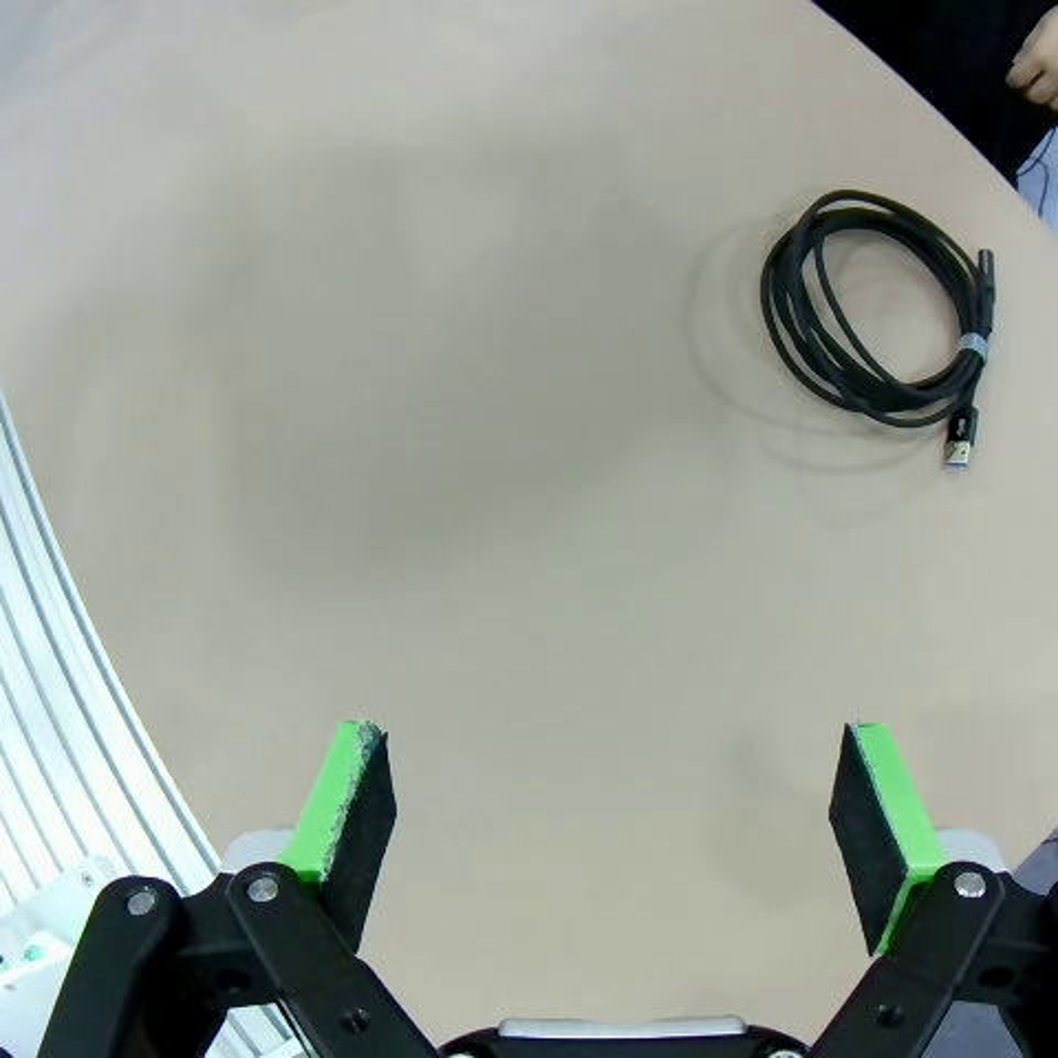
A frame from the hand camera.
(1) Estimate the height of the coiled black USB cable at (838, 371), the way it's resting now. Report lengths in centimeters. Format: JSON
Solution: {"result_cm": 2.0}
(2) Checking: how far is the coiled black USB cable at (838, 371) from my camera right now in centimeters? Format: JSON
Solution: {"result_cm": 38.2}
